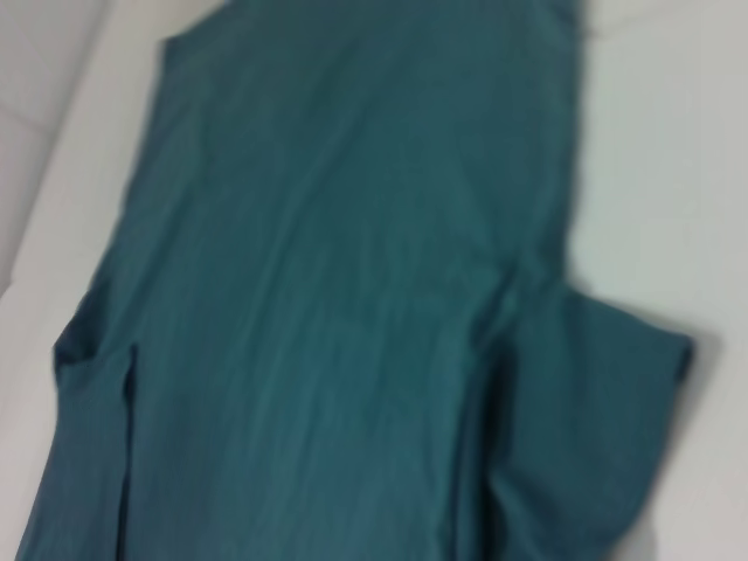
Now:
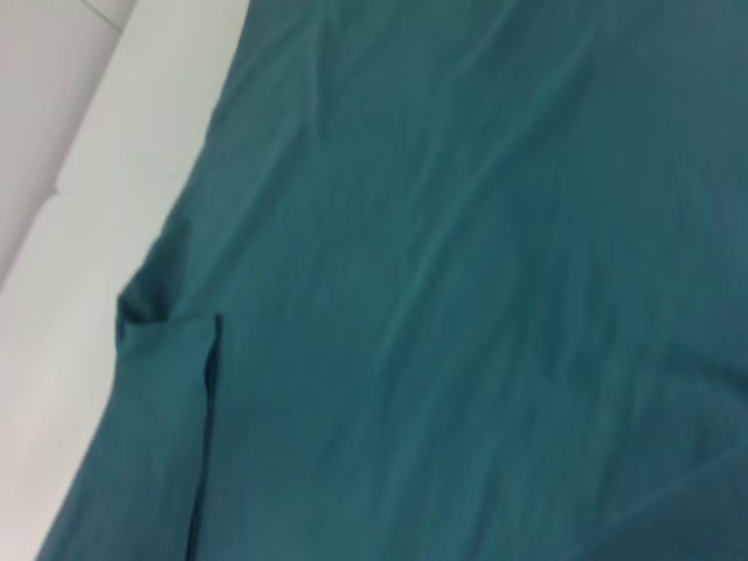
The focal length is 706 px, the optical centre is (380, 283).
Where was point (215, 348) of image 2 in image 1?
[132, 370]
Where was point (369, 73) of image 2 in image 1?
[232, 131]
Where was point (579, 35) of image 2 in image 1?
[363, 74]
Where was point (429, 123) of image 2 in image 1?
[272, 159]
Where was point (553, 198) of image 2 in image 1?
[350, 193]
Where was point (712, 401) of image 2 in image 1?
[441, 306]
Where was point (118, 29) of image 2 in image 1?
[53, 136]
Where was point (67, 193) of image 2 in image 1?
[19, 281]
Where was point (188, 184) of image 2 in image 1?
[109, 248]
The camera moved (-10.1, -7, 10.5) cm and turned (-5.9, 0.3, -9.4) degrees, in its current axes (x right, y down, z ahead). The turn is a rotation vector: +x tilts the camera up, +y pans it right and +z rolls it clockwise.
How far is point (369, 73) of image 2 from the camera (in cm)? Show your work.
Match in image 1: (232, 131)
Lens distortion: small
Corrected for the turn = (232, 131) rotated by (5.9, -0.3, 9.4) degrees = (257, 30)
Shift in x = 257 - 369 = -112 px
Pixels from centre = 257 - 380 = -123 px
Depth = (focal length * move right - pixels from centre * move ahead) / shift = (706 * (-10.1) - (-123) * 10.5) / (-112) = (-7130.6 - (-1291.5)) / (-112) = -5839.1 / (-112) = 52.1 cm
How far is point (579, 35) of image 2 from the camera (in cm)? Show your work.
Match in image 1: (363, 74)
Lens distortion: small
Corrected for the turn = (363, 74) rotated by (5.9, -0.3, 9.4) degrees = (400, -8)
Shift in x = 400 - 579 = -179 px
Pixels from centre = 400 - 380 = 20 px
Depth = (focal length * move right - pixels from centre * move ahead) / shift = (706 * (-10.1) - 20 * 10.5) / (-179) = (-7130.6 - 210) / (-179) = -7340.6 / (-179) = 41.0 cm
